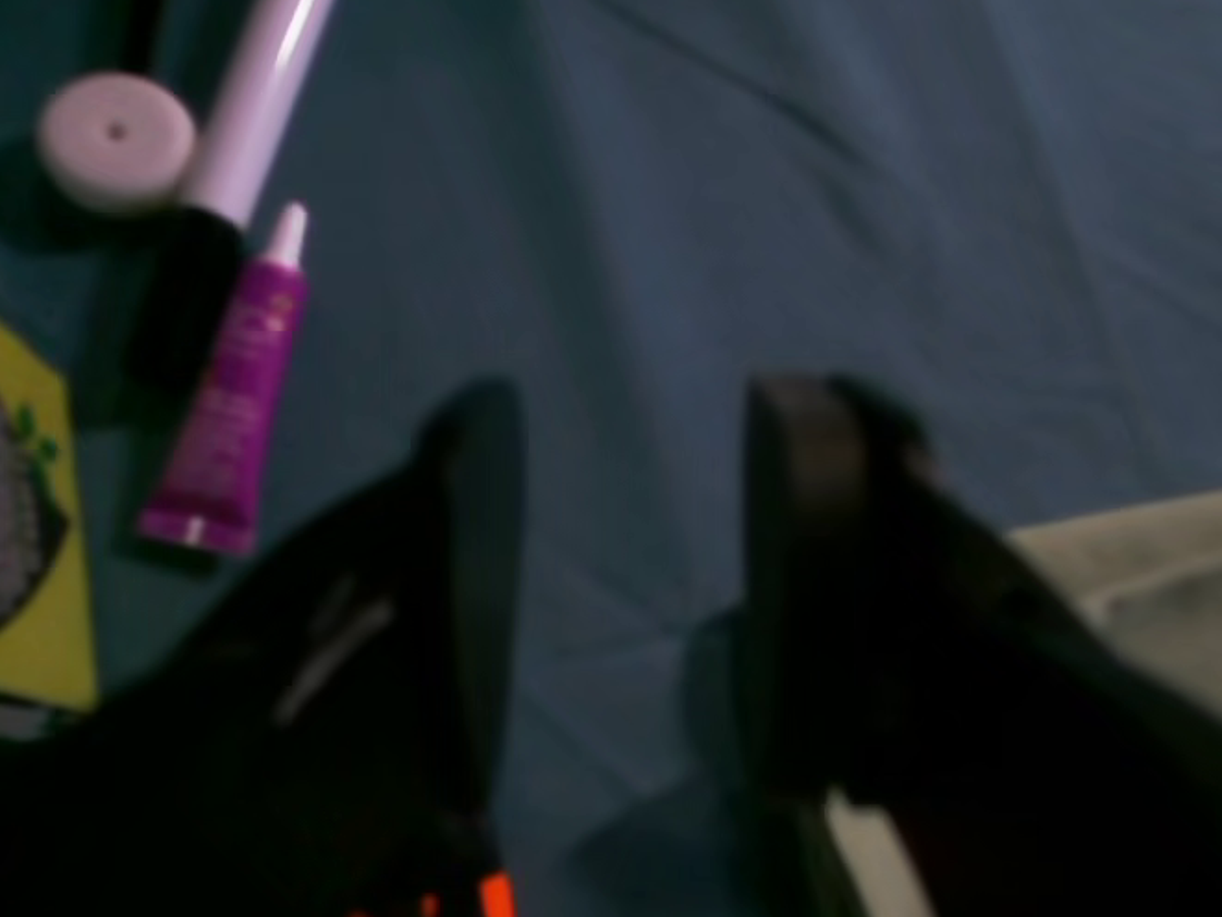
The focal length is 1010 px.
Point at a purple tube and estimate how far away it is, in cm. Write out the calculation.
Pixel: (207, 498)
Edge pixels: (192, 546), (253, 262)
Size in the image = sqrt((253 - 192)^2 + (546 - 262)^2) = 290 px
Physical size ≈ 6.7 cm
Distance = focal length * physical size / size in the image = 1010 * 6.7 / 290 = 23.3 cm
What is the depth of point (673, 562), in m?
0.25
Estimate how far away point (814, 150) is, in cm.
27.9
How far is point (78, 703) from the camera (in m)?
0.21
